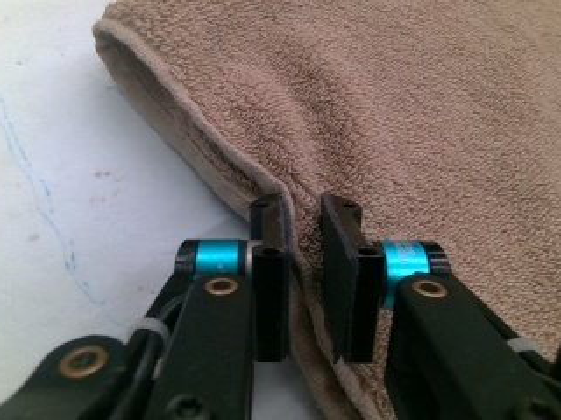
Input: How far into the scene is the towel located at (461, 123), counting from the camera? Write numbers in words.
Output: Five inches.
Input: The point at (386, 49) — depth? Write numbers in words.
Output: Five inches.
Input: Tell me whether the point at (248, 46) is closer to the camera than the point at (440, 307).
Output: No.
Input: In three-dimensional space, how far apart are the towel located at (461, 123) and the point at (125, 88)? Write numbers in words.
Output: Four inches.
